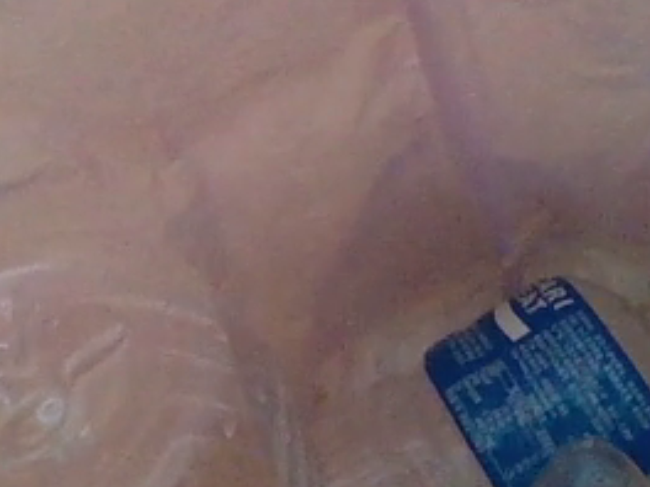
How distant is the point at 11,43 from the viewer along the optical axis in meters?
0.109

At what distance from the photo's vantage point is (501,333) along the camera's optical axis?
0.255 metres

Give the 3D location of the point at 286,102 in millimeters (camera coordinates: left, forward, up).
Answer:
(6, 143, 21)

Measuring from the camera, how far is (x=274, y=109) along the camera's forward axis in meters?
0.142

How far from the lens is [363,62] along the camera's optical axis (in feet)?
0.478

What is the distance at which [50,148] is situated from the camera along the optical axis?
0.406 ft

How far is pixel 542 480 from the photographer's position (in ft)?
0.784

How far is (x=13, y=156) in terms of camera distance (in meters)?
0.120

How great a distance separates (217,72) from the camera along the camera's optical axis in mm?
130

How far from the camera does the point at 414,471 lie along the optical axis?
260mm

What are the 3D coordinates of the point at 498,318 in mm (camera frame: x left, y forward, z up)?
(-44, 257, -19)
